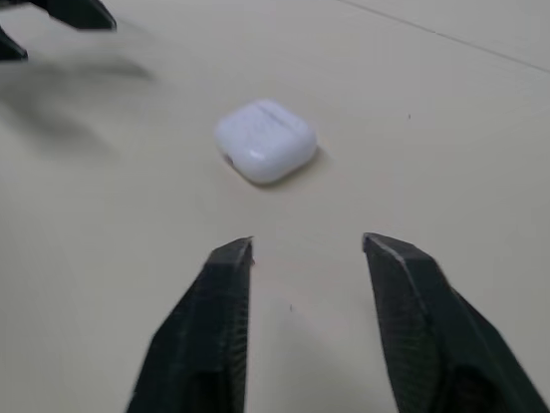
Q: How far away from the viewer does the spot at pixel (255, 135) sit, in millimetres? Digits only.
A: 202
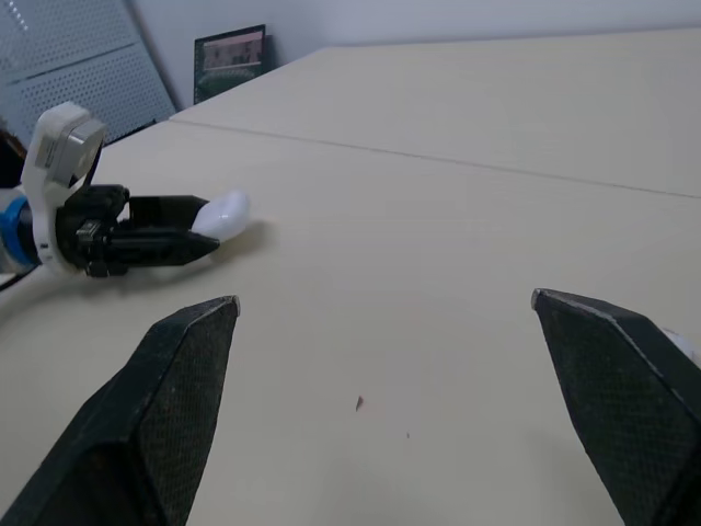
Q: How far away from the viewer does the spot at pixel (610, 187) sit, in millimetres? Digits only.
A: 279
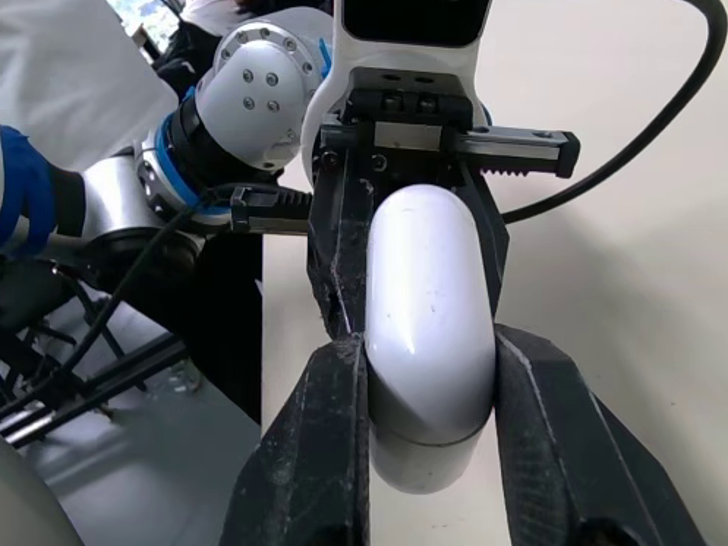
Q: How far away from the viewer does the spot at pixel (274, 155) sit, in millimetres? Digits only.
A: 302
